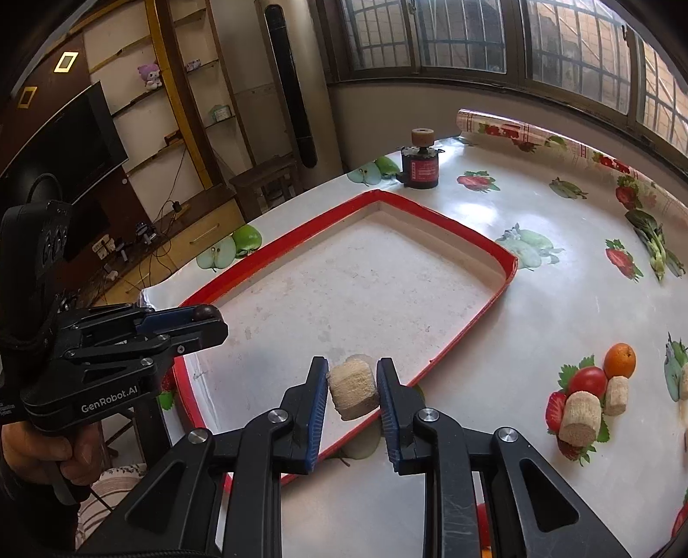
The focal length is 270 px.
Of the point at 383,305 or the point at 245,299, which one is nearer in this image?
the point at 383,305

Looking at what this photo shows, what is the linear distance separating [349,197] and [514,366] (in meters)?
0.313

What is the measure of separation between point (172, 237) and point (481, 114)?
1.709 m

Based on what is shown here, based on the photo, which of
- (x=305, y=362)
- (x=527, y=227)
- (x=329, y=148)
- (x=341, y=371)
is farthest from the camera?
(x=329, y=148)

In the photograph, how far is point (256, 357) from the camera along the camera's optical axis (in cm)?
21.9

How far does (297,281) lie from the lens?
10.94 inches

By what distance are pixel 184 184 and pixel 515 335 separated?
7.154 ft

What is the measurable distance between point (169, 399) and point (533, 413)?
0.299 m

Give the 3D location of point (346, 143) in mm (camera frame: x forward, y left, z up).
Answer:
(2031, -16, 1138)

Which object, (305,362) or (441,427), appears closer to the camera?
(441,427)

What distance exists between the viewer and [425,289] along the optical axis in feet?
0.790

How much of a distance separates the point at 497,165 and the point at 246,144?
1838 mm

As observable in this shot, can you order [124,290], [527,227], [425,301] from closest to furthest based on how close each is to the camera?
[425,301] → [527,227] → [124,290]

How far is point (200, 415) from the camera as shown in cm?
16.6

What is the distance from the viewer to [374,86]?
1.458 m

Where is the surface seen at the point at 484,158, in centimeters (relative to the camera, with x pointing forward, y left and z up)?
(45.5, -28.6, 25.5)

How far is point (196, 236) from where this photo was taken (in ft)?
5.107

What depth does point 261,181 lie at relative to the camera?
142.3 centimetres

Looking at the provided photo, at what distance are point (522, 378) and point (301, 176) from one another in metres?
2.148

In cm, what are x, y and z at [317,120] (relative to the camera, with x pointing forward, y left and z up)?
(168.8, 19.9, 115.1)

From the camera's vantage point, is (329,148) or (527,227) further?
(329,148)

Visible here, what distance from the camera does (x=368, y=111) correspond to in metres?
1.652

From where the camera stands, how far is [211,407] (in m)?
0.189
